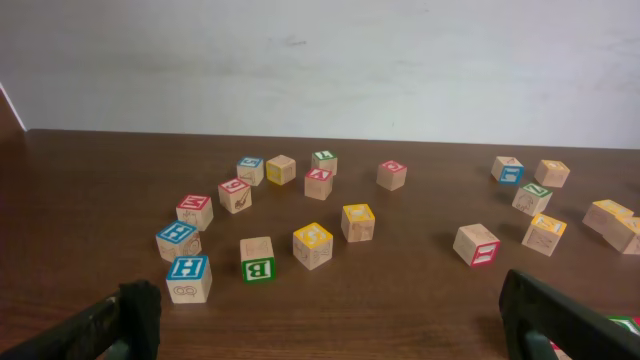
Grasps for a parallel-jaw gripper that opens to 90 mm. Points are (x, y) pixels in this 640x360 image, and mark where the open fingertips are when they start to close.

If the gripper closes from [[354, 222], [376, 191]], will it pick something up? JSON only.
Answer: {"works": false, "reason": "finger_hits_object"}

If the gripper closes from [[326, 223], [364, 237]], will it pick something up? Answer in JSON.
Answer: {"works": false, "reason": "finger_hits_object"}

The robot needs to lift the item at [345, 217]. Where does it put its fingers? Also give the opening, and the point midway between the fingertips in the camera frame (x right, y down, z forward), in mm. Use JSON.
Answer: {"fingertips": [[334, 231], [377, 226]], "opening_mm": 52, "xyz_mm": [42, 57, 380]}

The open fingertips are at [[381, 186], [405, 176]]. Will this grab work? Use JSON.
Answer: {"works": true}

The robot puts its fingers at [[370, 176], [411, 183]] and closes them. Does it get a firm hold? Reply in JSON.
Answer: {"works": true}

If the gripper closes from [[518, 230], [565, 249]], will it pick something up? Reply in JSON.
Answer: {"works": true}

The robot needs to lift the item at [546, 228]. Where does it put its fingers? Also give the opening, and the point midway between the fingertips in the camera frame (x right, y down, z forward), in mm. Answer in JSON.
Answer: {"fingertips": [[516, 229], [566, 251]], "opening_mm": 52, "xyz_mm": [256, 69, 374]}

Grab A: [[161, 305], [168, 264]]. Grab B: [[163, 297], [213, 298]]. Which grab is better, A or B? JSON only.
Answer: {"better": "B", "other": "slips"}

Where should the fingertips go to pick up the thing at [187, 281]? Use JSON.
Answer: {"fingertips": [[164, 286], [221, 287]]}

